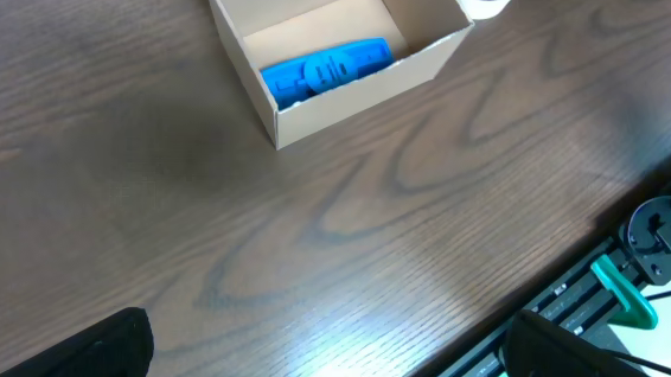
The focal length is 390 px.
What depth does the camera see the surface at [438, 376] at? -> Roughly 351 mm.
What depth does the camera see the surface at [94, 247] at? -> Roughly 348 mm.
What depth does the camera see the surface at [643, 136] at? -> Roughly 443 mm.
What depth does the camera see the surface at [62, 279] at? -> Roughly 338 mm.
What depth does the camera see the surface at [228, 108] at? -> Roughly 392 mm.
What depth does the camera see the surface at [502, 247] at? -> Roughly 394 mm.
